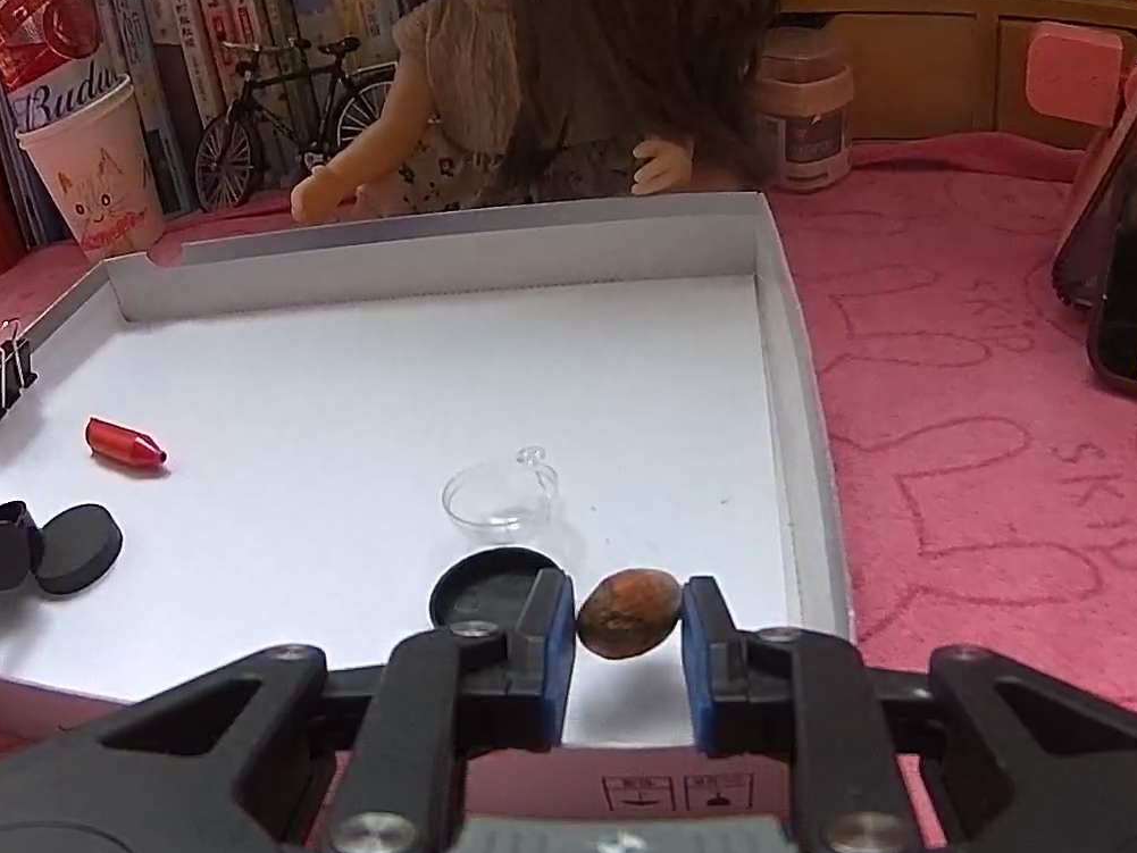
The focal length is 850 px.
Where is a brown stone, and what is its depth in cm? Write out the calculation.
Position in the image: (627, 612)
Edges: (629, 569), (629, 658)
Size in pixels = 658 - 569 = 89 px
Physical size ~ 1.6 cm
Distance from the camera = focal length * physical size / size in pixels = 850 * 1.6 / 89 = 15.3 cm
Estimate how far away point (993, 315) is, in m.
0.293
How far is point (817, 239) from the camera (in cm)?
35.5
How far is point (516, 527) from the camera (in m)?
0.221
